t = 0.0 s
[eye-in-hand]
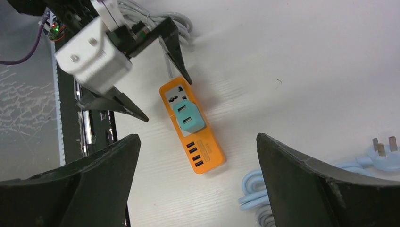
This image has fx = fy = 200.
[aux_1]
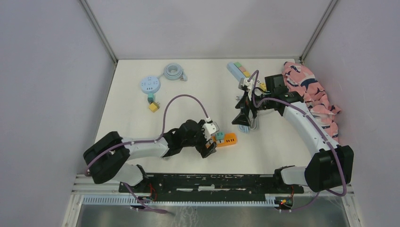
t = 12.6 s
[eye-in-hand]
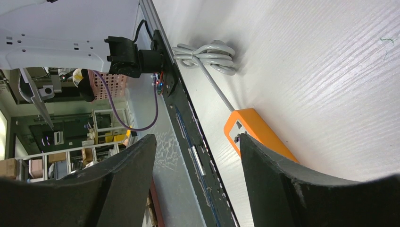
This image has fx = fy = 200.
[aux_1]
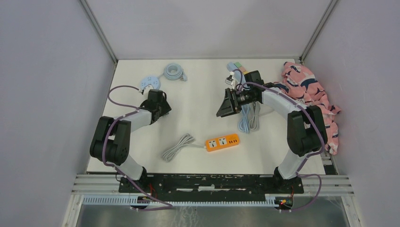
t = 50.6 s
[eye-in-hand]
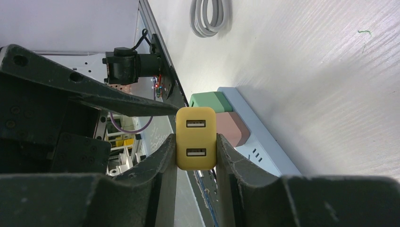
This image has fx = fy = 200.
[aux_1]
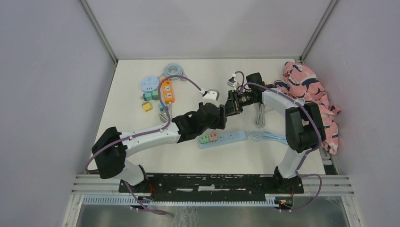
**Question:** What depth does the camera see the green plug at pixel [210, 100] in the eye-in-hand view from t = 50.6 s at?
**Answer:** 26.8 cm.

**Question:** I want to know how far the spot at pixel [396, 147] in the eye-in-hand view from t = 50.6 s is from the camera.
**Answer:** 15.0 cm.

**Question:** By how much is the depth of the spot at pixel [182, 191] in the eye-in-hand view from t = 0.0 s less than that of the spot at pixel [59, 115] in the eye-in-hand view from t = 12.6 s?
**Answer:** 420.2 cm.

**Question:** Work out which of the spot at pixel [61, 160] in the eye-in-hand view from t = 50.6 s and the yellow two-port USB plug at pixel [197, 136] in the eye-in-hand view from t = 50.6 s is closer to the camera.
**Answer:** The yellow two-port USB plug at pixel [197, 136] in the eye-in-hand view from t = 50.6 s.

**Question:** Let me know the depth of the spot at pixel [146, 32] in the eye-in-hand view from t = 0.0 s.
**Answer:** 21.1 cm.

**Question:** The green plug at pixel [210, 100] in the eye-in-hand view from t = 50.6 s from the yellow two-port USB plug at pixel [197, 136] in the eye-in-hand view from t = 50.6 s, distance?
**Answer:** 14.5 cm.

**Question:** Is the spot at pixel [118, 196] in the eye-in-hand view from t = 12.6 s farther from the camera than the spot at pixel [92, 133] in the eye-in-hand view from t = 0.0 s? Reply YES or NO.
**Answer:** NO.

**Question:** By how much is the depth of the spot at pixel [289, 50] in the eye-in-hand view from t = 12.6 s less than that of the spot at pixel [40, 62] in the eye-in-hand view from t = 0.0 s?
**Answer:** 23.6 cm.

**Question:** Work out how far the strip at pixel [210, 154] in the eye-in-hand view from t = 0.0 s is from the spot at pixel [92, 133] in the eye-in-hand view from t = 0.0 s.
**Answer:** 24.7 cm.

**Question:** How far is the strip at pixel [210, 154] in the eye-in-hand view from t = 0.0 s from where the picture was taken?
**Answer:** 30.4 cm.

